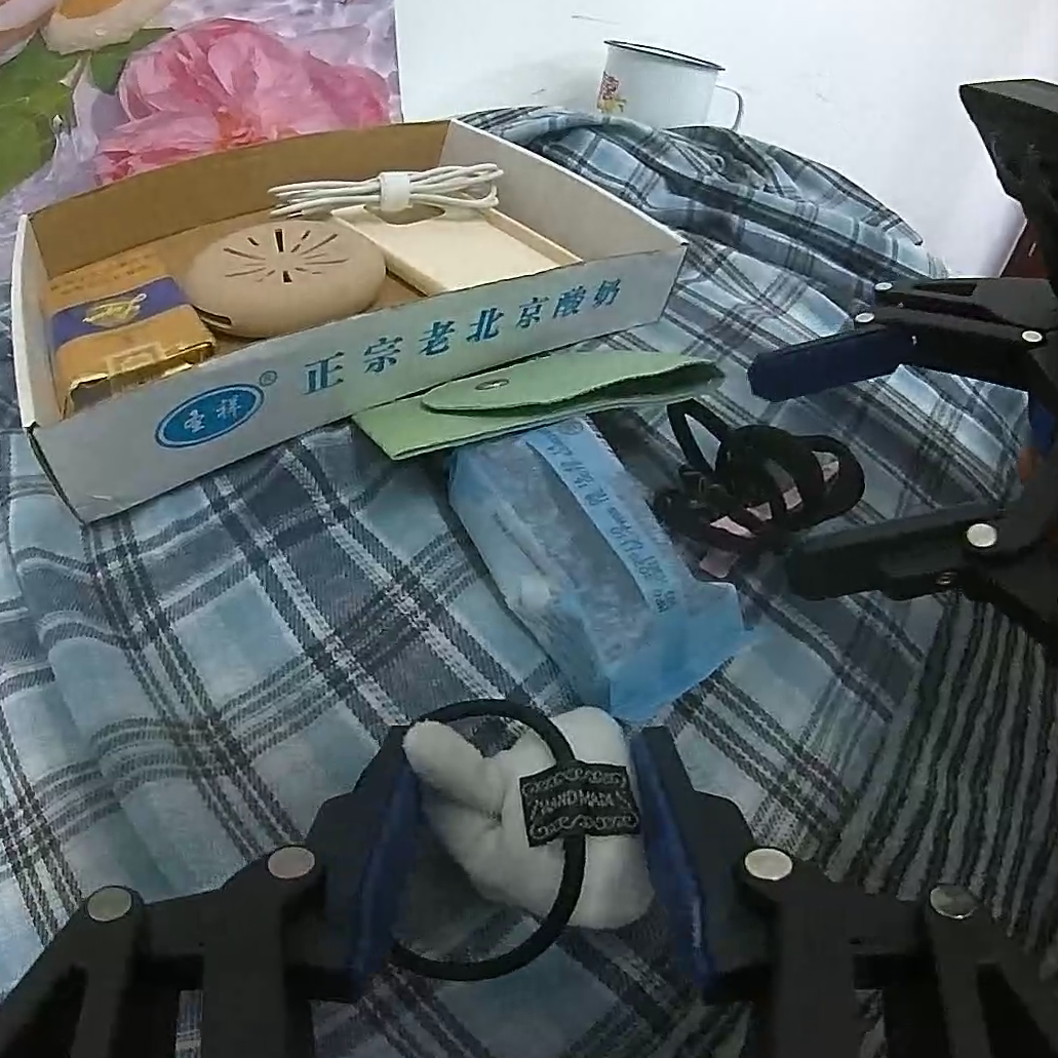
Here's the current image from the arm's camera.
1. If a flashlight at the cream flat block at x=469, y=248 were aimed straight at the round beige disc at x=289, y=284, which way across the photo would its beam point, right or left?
left
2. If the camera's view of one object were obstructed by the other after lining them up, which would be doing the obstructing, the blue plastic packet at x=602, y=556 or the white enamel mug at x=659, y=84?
the blue plastic packet
